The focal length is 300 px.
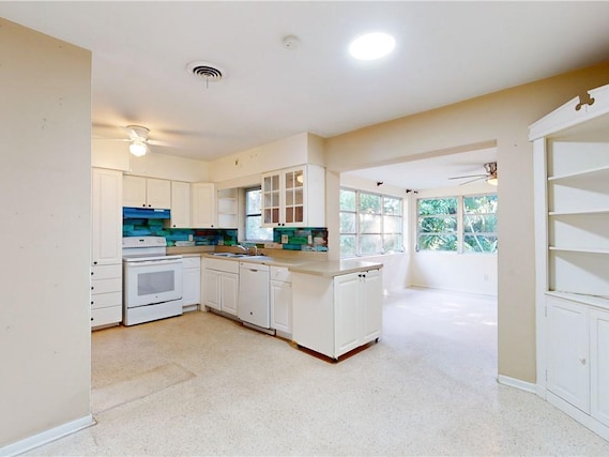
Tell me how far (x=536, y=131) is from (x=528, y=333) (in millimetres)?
1542

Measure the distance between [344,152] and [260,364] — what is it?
2.50 m

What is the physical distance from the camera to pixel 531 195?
7.81 ft

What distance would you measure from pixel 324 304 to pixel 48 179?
2326mm

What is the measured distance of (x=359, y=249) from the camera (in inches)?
233

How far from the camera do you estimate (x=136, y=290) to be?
3.90m

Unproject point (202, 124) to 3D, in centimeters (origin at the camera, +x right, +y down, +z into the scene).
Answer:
(-112, -113, 324)

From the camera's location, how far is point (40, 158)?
1.72 m

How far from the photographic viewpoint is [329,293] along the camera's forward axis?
2.88m

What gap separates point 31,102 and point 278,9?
152 cm

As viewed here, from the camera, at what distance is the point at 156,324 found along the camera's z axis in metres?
3.94

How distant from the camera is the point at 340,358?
9.69 feet

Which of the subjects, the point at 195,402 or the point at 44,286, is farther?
the point at 195,402

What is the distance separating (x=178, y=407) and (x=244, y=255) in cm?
275

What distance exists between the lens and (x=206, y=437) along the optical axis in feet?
5.90

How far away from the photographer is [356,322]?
3079 millimetres

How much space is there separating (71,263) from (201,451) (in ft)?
4.48

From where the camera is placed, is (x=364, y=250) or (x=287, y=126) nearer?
(x=287, y=126)

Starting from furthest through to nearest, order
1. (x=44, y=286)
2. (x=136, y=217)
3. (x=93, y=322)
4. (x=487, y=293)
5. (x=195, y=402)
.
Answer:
(x=487, y=293) > (x=136, y=217) > (x=93, y=322) > (x=195, y=402) > (x=44, y=286)

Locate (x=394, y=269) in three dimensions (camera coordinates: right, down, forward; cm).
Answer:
(194, 88, 658)

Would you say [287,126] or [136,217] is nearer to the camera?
[287,126]

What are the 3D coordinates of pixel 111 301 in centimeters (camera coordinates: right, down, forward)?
(-247, 93, 376)

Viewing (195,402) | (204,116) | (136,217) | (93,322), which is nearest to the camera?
(195,402)
